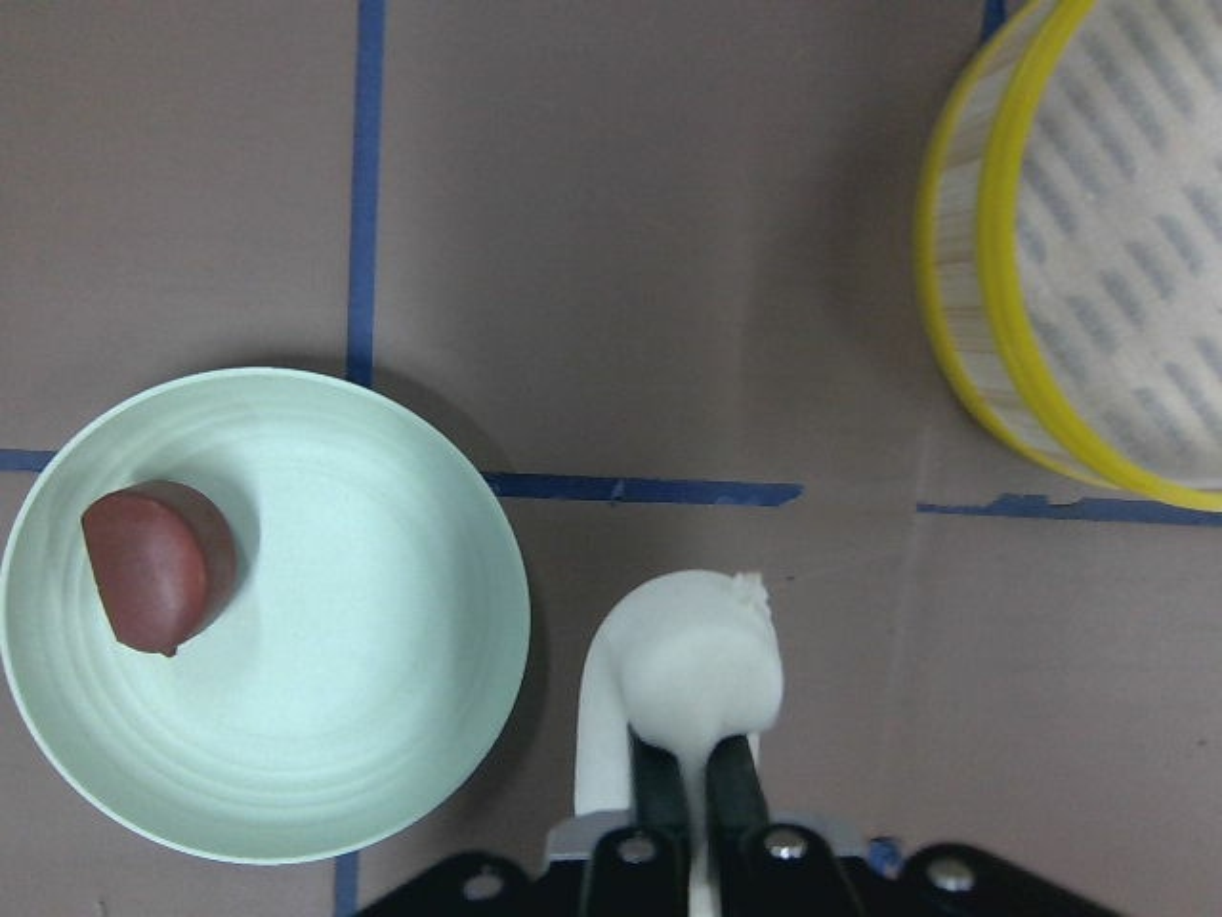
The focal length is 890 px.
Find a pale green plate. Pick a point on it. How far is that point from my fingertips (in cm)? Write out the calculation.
Where the fingertips would meet: pixel (684, 779), depth ≈ 16.0 cm
Pale green plate: pixel (354, 679), depth ≈ 37.1 cm
Ahead = object depth - fingertip depth = 37.1 - 16.0 = 21.1 cm
Right of the fingertips ≈ -12.2 cm
Down from the fingertips ≈ 3.4 cm
Total distance = sqrt(ahead^2 + right^2 + down^2) = sqrt(21.1^2 + (-12.2)^2 + 3.4^2) = 24.6 cm
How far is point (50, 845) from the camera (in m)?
0.375
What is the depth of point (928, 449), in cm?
38.3
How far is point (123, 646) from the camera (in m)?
0.357
